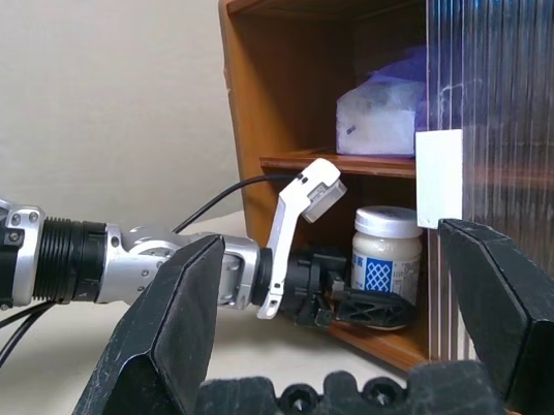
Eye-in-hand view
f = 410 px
Q: The spot at 513,101: less than 500mm from camera?
A: Yes
Q: Which is closer to where the photo was taken from, the spot at 458,88 or the spot at 387,249?
A: The closer one is the spot at 458,88.
Q: does the spot at 284,107 exceed 1000mm in distance from the camera
A: No
Q: Could you estimate how far the spot at 160,304 is from the camera?
A: The camera is 76mm from the spot at 160,304.
Q: Depth reading at the spot at 474,334?
A: 86mm.
Q: How far does the camera sit from the spot at 465,2?
A: Maybe 222mm.
Q: If I drew a straight line from the spot at 513,101 to the spot at 284,107, how long would it be?
A: Just about 249mm.
